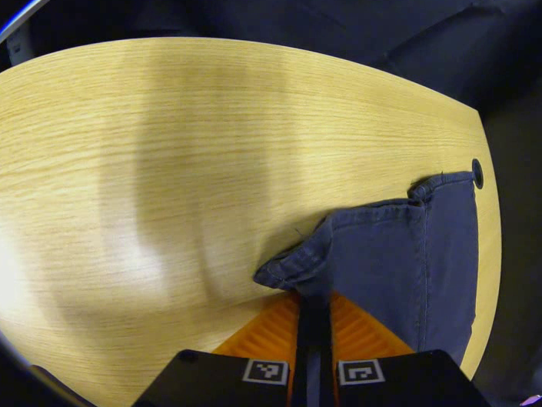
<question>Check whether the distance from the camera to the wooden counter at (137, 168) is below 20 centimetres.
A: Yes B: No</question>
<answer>A</answer>
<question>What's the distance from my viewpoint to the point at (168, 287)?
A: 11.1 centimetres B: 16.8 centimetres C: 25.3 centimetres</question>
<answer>A</answer>
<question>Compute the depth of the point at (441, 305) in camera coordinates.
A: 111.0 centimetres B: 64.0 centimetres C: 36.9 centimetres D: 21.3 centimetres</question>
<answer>D</answer>
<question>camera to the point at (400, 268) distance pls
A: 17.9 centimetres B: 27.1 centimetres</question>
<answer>A</answer>
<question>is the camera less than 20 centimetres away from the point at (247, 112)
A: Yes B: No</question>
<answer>A</answer>
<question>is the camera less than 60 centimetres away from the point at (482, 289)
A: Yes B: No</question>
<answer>A</answer>
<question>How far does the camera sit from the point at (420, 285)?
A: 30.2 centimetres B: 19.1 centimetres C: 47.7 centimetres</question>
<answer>B</answer>
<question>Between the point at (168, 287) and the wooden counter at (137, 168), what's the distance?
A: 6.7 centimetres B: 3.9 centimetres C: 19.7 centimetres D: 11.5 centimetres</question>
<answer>A</answer>
